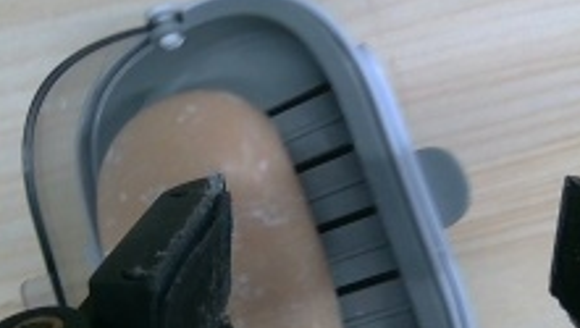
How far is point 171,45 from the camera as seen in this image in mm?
151

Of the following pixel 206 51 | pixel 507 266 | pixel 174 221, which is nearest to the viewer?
pixel 174 221

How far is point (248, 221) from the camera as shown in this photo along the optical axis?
0.123 metres

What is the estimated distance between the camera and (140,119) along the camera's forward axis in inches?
5.51

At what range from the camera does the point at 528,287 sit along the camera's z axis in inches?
7.17

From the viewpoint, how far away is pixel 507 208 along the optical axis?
186 mm

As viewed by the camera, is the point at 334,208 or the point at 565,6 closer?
the point at 334,208

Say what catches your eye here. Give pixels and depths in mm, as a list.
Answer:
- soap dish (405, 192): 122 mm
- soap bar (242, 261): 122 mm

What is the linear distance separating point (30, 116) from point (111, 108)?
1.93 inches

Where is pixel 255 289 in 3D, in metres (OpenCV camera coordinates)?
(-0.007, 0.027, 0.121)

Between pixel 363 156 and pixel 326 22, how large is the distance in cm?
3.2

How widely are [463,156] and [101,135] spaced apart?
0.373 ft

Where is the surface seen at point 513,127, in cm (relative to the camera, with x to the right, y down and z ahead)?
(7.7, -1.3, 19.1)

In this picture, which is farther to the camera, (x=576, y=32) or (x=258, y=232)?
(x=576, y=32)

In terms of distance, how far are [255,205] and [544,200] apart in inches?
4.48

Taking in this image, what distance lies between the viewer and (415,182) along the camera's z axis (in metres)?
0.124

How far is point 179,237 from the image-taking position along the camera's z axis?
78mm

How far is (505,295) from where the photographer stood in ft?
0.596
